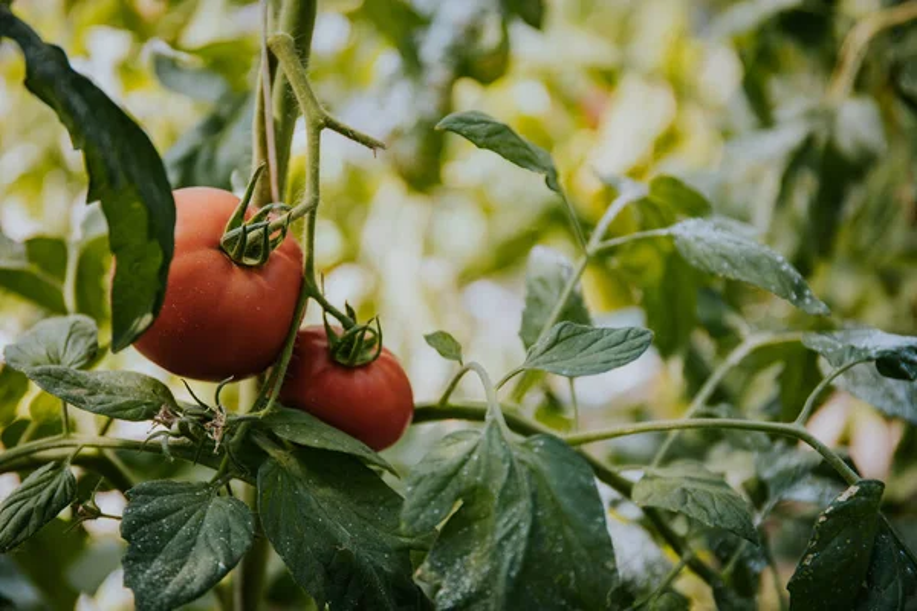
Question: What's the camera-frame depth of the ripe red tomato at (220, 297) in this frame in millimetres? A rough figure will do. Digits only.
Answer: 428

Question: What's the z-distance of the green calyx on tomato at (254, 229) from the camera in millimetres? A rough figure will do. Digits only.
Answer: 429

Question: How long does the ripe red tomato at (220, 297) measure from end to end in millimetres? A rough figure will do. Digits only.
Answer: 65

